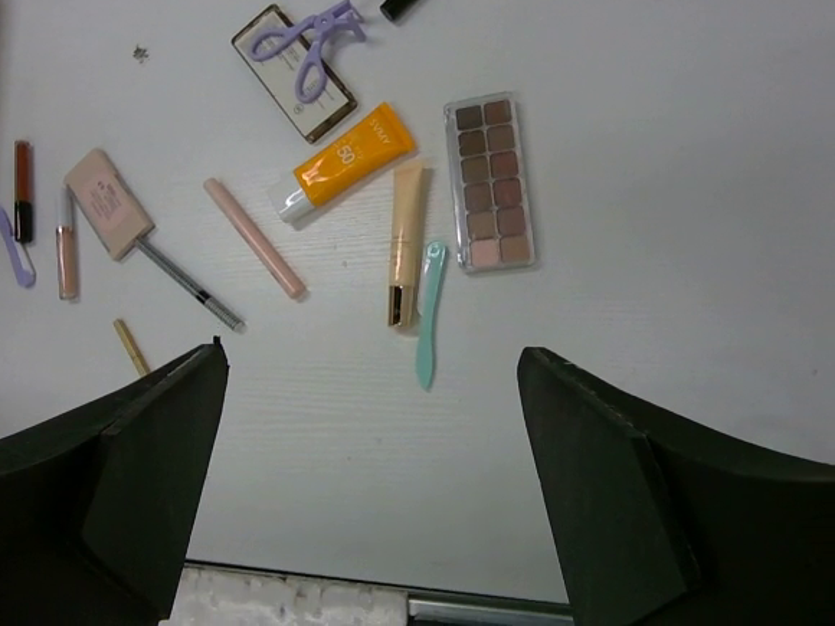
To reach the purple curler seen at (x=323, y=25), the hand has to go left.
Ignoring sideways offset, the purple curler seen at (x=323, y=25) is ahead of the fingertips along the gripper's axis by 37.1 centimeters.
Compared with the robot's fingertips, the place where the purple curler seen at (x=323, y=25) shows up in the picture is higher.
